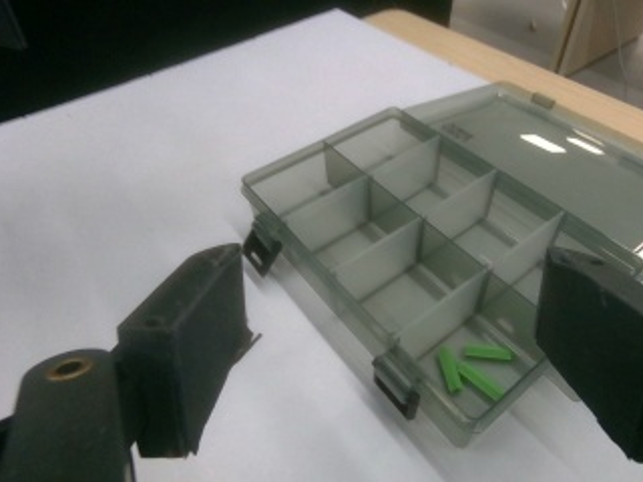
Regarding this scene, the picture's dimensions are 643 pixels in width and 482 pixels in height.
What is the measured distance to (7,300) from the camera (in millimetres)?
283

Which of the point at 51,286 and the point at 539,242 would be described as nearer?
the point at 539,242

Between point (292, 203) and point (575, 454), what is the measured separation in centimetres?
21.8

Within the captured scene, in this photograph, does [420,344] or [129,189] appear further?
[129,189]

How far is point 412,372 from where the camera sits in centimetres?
18.4

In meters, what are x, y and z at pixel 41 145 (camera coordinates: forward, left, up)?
(0.396, 0.243, 0.083)

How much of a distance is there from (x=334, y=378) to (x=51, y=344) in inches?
6.47

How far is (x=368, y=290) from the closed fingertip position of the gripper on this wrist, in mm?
145

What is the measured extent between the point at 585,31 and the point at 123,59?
5.113 ft

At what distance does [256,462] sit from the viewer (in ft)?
0.67

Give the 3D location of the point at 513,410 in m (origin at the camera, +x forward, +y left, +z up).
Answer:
(0.207, -0.094, -0.083)

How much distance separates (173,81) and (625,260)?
42.8 cm

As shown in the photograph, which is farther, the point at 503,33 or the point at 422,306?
the point at 503,33

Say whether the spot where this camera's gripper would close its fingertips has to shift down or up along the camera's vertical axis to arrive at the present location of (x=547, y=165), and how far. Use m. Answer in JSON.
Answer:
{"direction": "up", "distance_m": 0.063}

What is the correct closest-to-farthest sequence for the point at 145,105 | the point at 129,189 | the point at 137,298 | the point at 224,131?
the point at 137,298 < the point at 129,189 < the point at 224,131 < the point at 145,105

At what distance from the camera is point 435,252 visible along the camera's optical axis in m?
0.25

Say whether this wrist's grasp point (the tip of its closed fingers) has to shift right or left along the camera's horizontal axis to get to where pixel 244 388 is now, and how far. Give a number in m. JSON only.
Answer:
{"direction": "left", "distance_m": 0.056}

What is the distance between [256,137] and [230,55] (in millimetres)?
163

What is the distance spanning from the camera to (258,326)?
254 mm

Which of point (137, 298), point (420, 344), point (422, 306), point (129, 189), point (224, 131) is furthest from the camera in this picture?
point (224, 131)

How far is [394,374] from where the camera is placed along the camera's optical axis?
0.19m

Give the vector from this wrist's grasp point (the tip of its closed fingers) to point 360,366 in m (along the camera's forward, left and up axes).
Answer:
(0.119, -0.005, -0.060)

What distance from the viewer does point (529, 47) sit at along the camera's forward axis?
1.85 m

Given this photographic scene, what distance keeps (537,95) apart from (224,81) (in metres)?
0.30

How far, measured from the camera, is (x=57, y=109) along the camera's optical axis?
436 millimetres

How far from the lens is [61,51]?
498 millimetres

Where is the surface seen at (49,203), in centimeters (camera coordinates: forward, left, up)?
(34.3, 20.5, 2.8)
